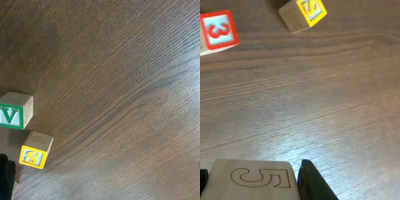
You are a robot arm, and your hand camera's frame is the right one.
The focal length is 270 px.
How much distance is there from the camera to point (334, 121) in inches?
13.34

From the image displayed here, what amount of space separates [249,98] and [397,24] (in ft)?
0.915

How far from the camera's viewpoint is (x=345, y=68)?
0.353 meters

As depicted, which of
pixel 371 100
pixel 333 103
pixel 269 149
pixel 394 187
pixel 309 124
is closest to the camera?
pixel 269 149

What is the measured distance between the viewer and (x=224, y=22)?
212 mm

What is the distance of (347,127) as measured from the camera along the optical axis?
1.158 feet

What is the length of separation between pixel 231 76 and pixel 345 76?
159mm

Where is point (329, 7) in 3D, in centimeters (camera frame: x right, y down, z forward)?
(3.5, -11.4, 33.5)

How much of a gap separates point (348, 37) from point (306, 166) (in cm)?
28.7

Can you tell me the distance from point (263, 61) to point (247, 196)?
206 mm

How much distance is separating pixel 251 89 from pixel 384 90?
0.715 feet

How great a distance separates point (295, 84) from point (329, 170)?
0.112m

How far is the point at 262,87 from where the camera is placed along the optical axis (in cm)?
27.1

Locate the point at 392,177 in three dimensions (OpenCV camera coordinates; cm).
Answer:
(12.6, 10.9, 41.4)

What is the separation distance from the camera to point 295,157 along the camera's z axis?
11.75 inches

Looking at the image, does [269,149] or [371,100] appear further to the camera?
[371,100]

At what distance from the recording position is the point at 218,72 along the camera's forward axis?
0.785 ft

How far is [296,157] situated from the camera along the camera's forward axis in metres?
0.300

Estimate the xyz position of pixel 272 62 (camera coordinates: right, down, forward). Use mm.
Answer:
(-30, -40, 279)

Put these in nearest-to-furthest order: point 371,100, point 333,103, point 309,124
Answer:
point 309,124 → point 333,103 → point 371,100

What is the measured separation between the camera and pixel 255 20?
0.267m

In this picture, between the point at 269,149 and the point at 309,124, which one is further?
the point at 309,124

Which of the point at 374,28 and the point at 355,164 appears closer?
the point at 355,164
